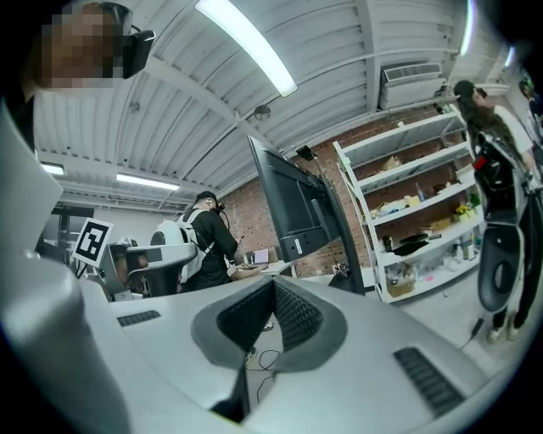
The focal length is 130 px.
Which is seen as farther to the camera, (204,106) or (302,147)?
(204,106)

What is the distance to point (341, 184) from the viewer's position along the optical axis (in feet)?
5.953

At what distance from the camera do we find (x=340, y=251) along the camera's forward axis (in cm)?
176.1

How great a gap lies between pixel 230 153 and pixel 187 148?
803 mm

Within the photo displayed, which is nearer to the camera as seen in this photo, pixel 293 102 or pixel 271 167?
pixel 271 167

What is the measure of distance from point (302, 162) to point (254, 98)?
4.205ft

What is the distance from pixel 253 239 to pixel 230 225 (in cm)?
79.1

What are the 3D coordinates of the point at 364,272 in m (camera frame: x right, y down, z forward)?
(1.318, 0.833, 1.516)

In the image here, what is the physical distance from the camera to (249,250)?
267.8cm

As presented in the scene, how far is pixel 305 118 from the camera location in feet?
6.005

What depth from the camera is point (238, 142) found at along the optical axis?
209.8cm

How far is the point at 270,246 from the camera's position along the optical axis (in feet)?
7.911

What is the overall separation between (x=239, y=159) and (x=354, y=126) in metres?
2.266

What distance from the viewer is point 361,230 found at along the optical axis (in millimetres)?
1624

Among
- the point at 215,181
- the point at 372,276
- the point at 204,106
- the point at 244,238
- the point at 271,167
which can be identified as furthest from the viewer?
the point at 215,181

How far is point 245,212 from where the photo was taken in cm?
280.3

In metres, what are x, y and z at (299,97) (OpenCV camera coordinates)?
(0.394, -1.683, 1.444)

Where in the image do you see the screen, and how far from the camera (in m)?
(292,201), 0.656 m
